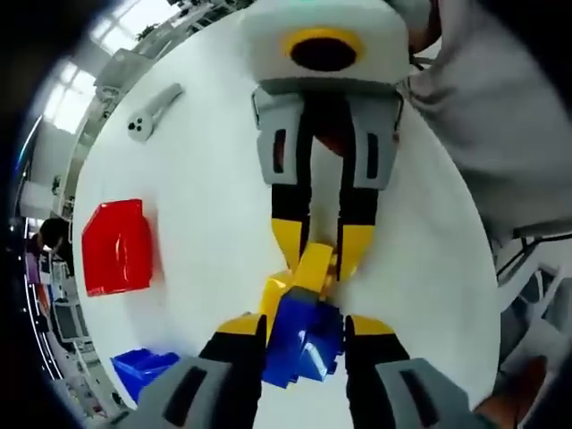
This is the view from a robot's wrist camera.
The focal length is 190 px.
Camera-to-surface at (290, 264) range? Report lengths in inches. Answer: 5.1
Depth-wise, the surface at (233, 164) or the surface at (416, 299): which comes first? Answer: surface at (416, 299)
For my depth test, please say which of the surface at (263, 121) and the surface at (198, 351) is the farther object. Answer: surface at (198, 351)
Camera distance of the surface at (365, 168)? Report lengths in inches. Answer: 3.9
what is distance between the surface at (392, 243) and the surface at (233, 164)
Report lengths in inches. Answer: 6.7
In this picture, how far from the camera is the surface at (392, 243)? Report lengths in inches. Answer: 5.7
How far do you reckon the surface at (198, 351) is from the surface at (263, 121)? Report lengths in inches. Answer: 9.8
